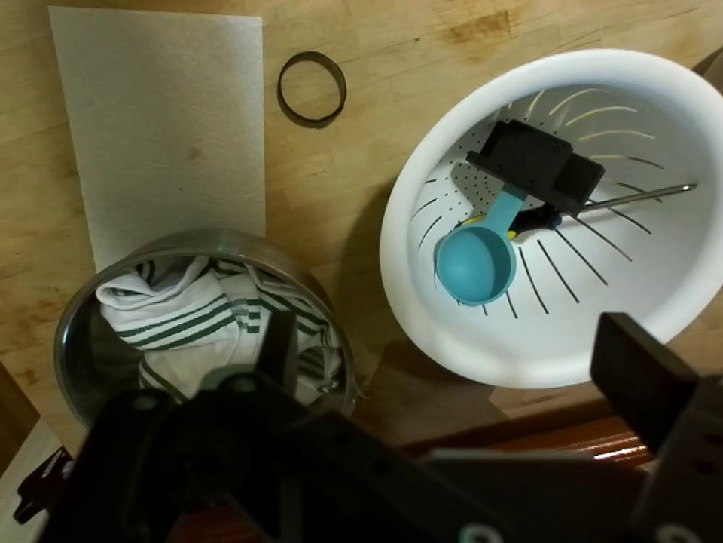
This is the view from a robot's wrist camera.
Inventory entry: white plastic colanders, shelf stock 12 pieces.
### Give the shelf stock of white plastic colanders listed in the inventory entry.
The listed shelf stock is 12 pieces.

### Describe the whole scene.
A wooden surface holds a white colander with a blue scoop, a black object and a screwdriver-like tool inside, and a metal pot with striped cloth in it. A pale rectangular sheet and a thin dark ring lie nearby. Parts of a black gripper show along the bottom of the view.

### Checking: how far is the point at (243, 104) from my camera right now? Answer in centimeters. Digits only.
50.1

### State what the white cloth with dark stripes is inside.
The striped cloth is inside a round metal pot.

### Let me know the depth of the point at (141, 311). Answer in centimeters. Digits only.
47.2

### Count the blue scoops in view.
There is one blue scoop.

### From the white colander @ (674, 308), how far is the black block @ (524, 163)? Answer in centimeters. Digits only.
16.4

